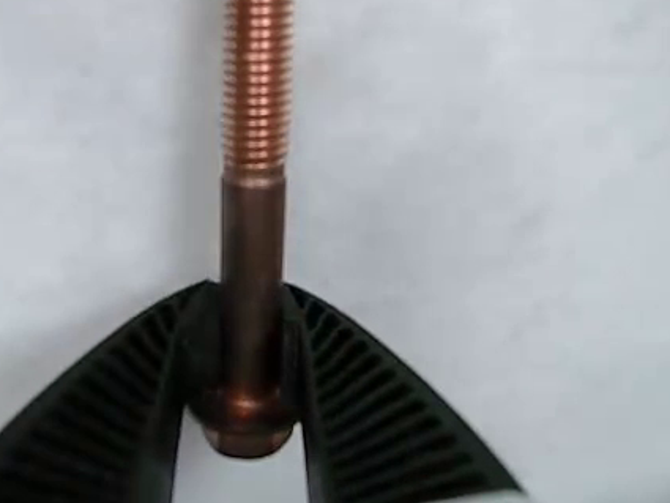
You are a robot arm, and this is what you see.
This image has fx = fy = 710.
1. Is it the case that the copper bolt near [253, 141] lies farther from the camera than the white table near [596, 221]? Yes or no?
No.
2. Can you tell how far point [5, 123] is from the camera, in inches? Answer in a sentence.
Looking through the camera, point [5, 123] is about 4.3in away.
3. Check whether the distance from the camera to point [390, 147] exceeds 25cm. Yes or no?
No.
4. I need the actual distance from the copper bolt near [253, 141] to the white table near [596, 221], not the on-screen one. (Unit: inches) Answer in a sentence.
The vector from the copper bolt near [253, 141] to the white table near [596, 221] has a length of 3.4in.
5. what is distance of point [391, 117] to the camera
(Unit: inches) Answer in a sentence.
The estimated depth of point [391, 117] from the camera is 5.2in.
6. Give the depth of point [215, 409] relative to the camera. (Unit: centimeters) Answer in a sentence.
The z-distance from the camera to point [215, 409] is 12.1cm.
